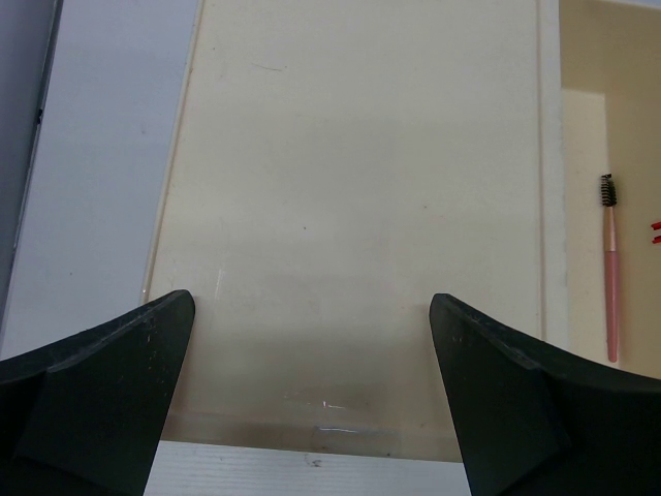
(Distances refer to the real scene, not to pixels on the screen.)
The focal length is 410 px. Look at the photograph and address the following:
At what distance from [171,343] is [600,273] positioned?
0.819 ft

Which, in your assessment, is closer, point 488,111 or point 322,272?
point 322,272

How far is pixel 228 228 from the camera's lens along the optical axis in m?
0.161

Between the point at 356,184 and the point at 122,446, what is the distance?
0.402ft

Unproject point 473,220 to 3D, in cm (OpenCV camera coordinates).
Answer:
(6.2, -1.4, 17.0)

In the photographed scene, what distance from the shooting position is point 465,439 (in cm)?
11.6

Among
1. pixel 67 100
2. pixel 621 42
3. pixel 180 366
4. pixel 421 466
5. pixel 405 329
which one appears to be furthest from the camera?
pixel 67 100

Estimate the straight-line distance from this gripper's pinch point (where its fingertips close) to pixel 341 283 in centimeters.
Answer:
1.7

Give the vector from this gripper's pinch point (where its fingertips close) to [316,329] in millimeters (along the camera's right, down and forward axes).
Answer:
(2, 12, 7)

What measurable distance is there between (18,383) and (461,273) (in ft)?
0.479

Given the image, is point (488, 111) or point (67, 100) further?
point (67, 100)

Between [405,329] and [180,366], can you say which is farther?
[405,329]

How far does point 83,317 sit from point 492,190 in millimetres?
364

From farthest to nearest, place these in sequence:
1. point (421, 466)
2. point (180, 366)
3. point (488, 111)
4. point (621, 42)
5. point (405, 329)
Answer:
point (421, 466) > point (621, 42) > point (488, 111) > point (405, 329) > point (180, 366)

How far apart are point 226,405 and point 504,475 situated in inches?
3.74

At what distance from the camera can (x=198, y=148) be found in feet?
0.548

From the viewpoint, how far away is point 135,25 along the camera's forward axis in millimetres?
431

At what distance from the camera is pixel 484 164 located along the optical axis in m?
0.176

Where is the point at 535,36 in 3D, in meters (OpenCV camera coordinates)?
(0.101, -0.104, 0.191)

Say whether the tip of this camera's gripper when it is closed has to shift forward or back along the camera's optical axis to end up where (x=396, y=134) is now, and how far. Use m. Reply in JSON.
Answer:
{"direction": "forward", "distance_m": 0.027}

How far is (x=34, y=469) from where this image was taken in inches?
2.78

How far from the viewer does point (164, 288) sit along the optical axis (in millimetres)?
153

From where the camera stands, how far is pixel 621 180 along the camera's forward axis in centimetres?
25.1

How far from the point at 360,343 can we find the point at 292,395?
0.032 m

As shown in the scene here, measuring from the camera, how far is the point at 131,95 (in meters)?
0.415

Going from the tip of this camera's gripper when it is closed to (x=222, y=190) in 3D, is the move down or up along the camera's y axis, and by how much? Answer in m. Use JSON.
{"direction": "up", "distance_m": 0.043}

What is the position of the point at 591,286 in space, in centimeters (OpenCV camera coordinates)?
(16.2, 2.0, 24.4)
